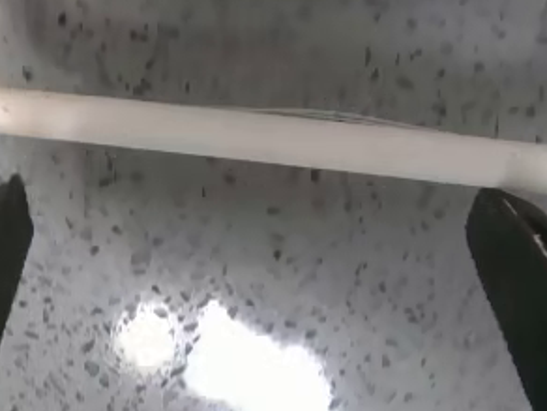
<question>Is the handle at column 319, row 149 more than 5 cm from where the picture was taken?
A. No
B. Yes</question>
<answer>B</answer>
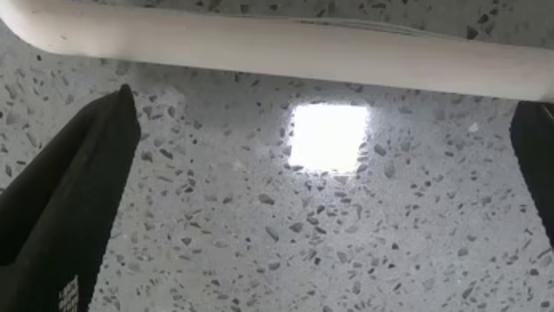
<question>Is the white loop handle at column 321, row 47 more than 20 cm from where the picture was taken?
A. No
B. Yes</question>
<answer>A</answer>
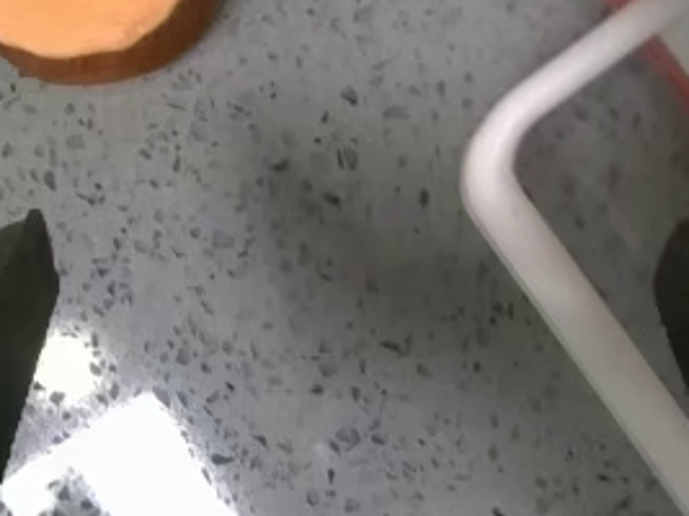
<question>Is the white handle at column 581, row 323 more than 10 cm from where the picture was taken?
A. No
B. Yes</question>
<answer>B</answer>
